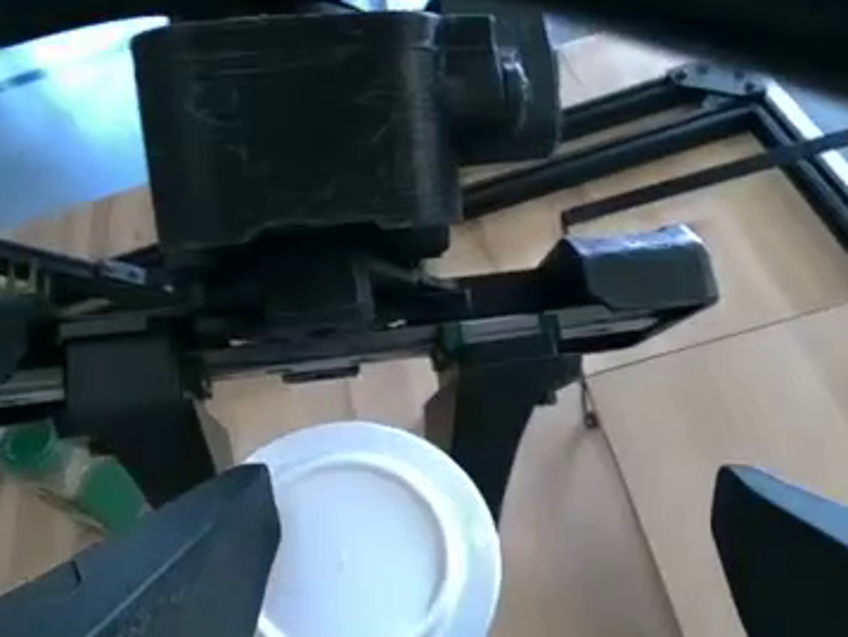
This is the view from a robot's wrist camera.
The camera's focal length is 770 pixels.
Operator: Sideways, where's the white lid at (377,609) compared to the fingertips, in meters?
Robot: Should be 0.017 meters to the left.
